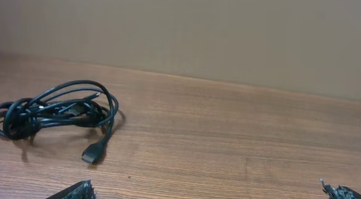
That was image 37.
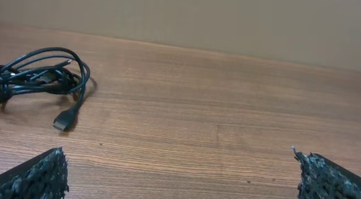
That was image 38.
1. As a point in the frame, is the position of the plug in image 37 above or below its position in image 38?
below
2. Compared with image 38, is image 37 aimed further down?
no
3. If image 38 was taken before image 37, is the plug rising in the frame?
no
